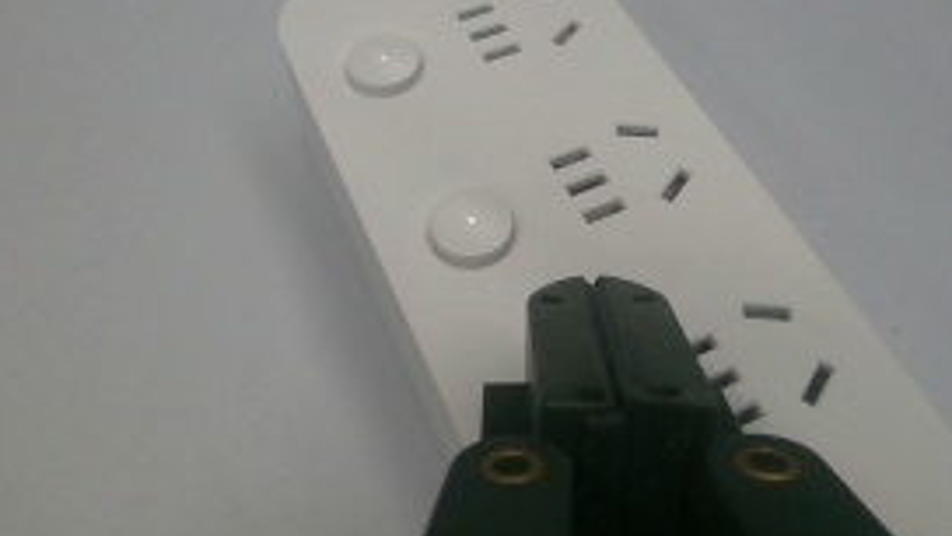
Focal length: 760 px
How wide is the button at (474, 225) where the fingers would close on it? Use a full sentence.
The true width of the button at (474, 225) is 1.4 cm.
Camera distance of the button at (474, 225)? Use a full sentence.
Measured from the camera, the button at (474, 225) is 12.7 cm away.
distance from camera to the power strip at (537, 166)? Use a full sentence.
The power strip at (537, 166) appears at a camera distance of 13.5 cm.
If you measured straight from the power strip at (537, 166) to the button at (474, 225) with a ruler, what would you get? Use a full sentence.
The Euclidean distance from the power strip at (537, 166) to the button at (474, 225) measures 1.8 cm.
